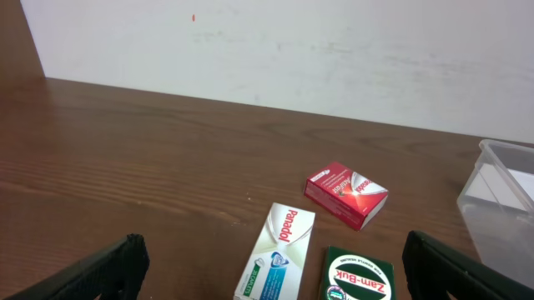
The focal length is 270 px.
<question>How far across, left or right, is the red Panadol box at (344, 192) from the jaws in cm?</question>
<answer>9.5cm to the right</answer>
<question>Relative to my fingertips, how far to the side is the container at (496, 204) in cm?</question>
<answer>25.4cm to the right</answer>
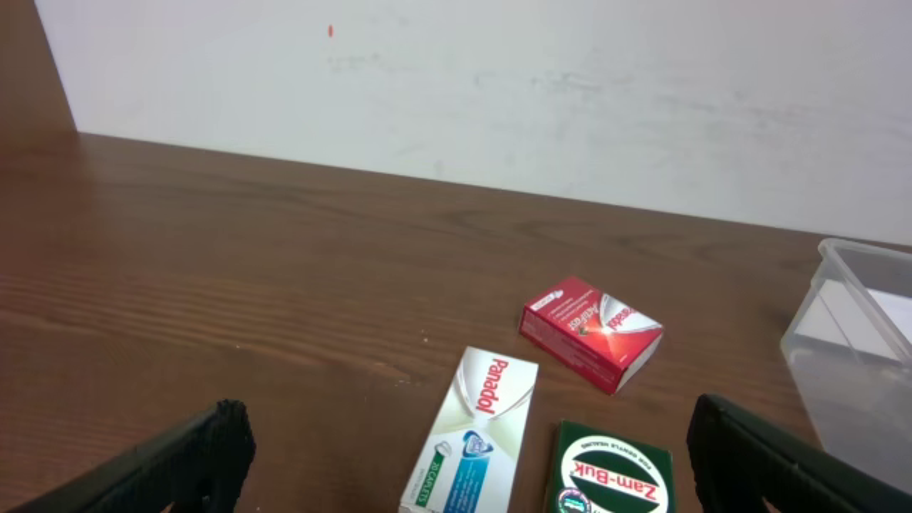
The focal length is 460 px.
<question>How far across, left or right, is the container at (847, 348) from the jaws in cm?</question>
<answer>25.4cm to the right</answer>
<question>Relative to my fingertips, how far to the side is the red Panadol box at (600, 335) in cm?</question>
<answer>10.3cm to the right</answer>
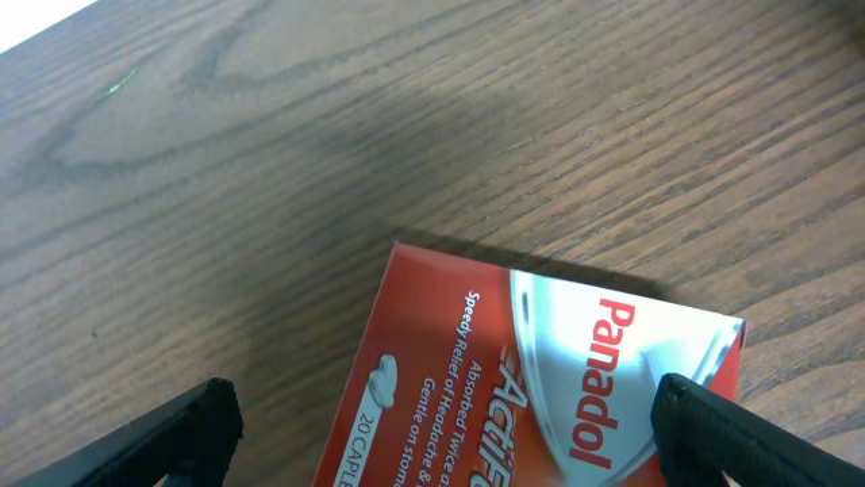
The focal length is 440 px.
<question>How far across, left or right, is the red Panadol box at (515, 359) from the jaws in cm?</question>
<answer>2.0cm to the right</answer>
